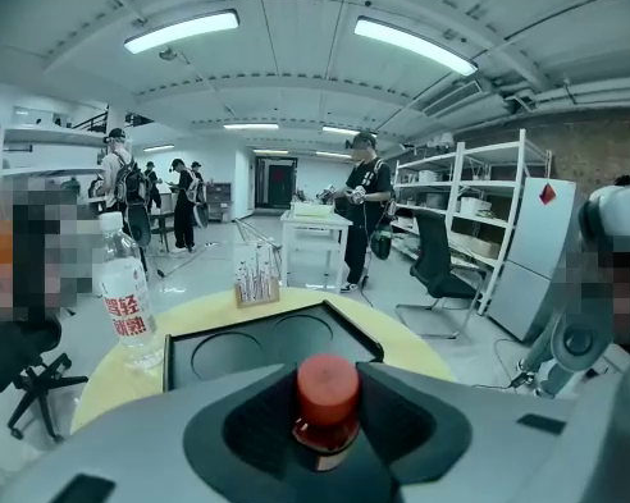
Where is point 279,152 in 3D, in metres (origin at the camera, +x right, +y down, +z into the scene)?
(-1.017, -2.828, 5.255)

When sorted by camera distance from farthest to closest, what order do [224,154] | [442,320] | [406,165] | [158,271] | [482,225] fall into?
[224,154], [406,165], [482,225], [158,271], [442,320]

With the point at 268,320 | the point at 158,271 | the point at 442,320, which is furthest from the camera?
the point at 158,271

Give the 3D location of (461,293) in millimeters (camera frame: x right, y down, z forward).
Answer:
(1091, 297, 1189)

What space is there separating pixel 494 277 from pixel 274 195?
17.334 feet

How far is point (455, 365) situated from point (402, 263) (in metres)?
2.298

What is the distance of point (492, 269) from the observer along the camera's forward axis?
1719 mm

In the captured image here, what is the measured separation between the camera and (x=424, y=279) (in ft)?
4.508

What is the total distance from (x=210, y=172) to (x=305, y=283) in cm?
486.8

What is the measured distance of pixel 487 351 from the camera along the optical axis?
112.6cm

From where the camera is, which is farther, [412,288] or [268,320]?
[412,288]

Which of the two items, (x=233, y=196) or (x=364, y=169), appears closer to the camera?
(x=364, y=169)

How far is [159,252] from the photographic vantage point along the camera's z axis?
9.009 ft

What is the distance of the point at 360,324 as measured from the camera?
38.9cm

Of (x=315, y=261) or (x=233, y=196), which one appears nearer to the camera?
(x=315, y=261)

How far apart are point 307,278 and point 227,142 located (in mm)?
4861

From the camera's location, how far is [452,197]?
2.260 metres

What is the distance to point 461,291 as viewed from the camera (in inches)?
48.26

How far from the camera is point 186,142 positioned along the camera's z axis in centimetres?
478.7

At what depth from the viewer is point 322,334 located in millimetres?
253

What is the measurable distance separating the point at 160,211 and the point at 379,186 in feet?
11.480

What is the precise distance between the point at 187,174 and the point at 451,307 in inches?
165.46

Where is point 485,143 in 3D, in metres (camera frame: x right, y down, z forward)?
(2.603, -1.757, 2.193)
